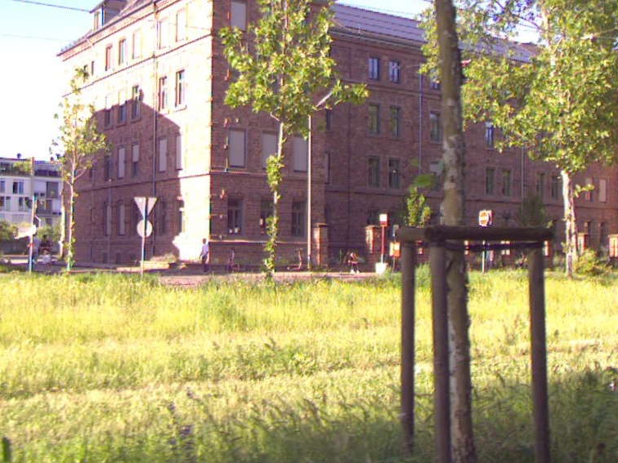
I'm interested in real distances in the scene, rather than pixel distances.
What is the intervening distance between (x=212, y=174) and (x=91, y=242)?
53.0 feet

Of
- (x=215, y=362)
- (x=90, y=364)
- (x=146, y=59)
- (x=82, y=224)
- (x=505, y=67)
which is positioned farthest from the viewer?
(x=82, y=224)

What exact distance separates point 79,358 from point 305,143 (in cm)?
4261

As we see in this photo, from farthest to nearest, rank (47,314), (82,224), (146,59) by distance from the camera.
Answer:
(82,224) > (146,59) > (47,314)

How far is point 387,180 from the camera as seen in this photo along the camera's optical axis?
204 ft

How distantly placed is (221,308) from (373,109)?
165 ft

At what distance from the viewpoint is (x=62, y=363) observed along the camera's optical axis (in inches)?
301

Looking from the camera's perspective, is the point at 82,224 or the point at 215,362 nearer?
the point at 215,362

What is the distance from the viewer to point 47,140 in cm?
2702

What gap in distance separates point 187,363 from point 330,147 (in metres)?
51.0

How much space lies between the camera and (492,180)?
69590 millimetres

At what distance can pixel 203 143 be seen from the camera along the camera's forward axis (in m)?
45.9

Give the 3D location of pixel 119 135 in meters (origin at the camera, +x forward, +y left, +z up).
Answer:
(54.11, 13.05, 6.39)

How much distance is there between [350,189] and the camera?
196 feet

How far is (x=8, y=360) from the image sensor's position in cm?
753

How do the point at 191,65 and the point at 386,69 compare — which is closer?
the point at 191,65

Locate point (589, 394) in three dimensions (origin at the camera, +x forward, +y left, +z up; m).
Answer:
(5.17, -1.66, -0.95)

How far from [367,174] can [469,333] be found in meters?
56.8

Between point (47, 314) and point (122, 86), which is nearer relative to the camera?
point (47, 314)

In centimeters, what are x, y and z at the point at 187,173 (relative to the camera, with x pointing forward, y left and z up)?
(4741, 732, 333)

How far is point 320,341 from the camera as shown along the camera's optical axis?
32.0 ft

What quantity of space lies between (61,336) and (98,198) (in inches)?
1929

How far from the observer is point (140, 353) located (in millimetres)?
8194
